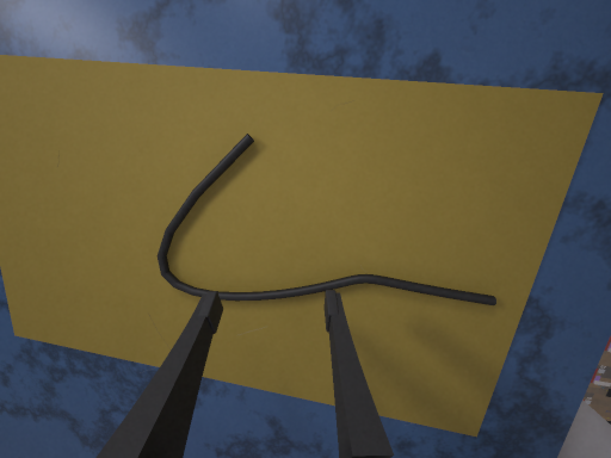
Measured against the point at x=31, y=403 and the point at x=514, y=41, the gripper tips sit closer to the point at x=514, y=41.
The distance from the fingertips to the point at x=464, y=308 is 13 cm.
